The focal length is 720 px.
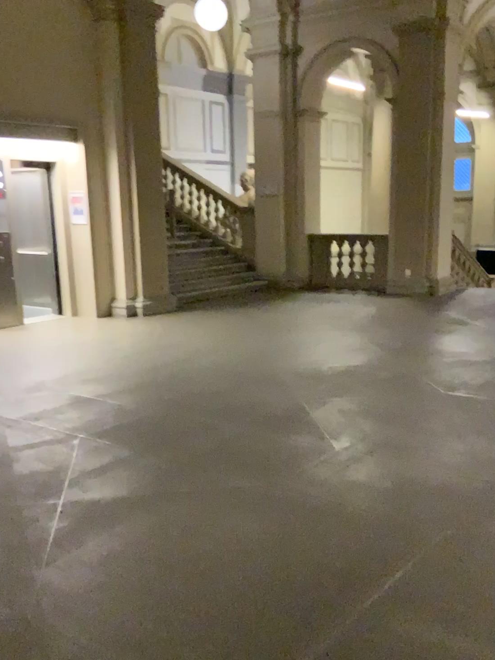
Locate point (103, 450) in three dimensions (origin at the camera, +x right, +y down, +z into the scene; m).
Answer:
(-0.92, 0.77, 4.59)

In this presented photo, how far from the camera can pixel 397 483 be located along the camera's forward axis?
156 inches

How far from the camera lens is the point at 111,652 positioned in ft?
8.22

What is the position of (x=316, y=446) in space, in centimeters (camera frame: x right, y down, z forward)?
(44, 75, 460)

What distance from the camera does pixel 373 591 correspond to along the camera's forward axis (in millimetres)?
2860

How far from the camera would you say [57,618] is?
8.92 feet

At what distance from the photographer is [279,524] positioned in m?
3.51

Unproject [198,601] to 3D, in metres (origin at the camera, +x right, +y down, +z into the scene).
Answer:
(-0.19, 1.08, 2.82)

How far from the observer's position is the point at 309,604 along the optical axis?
278 centimetres

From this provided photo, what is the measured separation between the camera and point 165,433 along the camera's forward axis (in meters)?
4.92

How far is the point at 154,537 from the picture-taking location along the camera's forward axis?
11.1 ft

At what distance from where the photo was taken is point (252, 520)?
3551mm
